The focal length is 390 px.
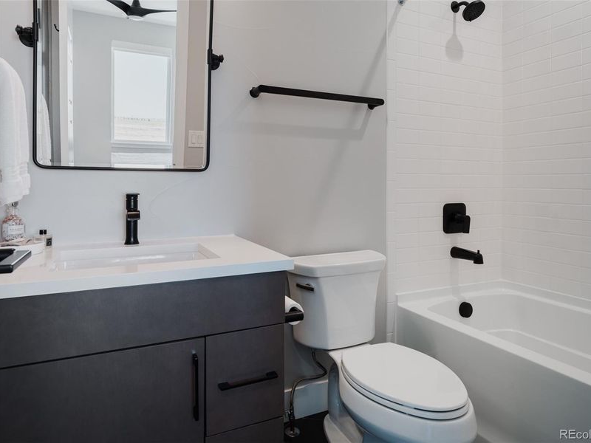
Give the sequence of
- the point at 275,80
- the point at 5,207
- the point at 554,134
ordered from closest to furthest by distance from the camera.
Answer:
the point at 5,207
the point at 275,80
the point at 554,134

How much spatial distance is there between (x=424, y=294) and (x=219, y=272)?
1361 mm

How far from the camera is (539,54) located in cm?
206

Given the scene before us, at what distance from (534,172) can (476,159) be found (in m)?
0.29

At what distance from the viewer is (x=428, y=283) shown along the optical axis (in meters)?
2.09

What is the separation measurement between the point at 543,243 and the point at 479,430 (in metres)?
1.04

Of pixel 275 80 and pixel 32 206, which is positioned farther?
pixel 275 80

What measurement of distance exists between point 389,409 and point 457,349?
62cm

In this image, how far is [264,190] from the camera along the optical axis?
1686 millimetres

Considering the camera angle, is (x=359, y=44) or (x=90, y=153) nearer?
(x=90, y=153)

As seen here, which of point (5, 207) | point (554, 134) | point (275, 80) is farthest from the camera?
point (554, 134)

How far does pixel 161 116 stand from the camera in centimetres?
148

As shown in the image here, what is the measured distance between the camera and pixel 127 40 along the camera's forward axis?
140 centimetres

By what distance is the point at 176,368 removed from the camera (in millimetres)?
1018

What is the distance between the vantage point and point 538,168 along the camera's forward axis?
2.08 meters

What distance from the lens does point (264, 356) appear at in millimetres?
1137

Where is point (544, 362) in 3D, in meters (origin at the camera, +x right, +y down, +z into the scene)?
(0.84, 0.48, 1.33)

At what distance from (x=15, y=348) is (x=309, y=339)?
1.03 metres

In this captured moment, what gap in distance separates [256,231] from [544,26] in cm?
182

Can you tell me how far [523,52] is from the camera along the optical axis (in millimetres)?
2156

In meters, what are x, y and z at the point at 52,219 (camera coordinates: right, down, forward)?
(-0.83, -0.01, 1.35)

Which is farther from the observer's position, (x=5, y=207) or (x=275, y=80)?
(x=275, y=80)

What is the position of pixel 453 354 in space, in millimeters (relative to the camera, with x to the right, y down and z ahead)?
(666, 563, 1665)
